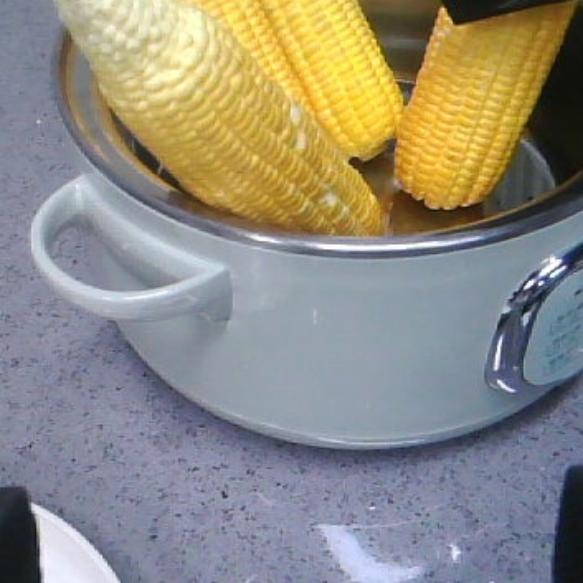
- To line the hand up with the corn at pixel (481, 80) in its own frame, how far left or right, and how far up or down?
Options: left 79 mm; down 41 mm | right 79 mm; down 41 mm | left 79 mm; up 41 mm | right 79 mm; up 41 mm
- right 79 mm; up 41 mm
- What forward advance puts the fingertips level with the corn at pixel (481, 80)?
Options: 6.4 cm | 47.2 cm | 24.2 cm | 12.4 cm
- 24.2 cm
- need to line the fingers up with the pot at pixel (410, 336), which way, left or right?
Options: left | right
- right
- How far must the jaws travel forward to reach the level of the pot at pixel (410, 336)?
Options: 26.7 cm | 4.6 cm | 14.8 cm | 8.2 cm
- 14.8 cm
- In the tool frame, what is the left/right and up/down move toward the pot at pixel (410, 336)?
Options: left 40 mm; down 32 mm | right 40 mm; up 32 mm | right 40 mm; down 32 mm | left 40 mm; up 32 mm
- right 40 mm; down 32 mm
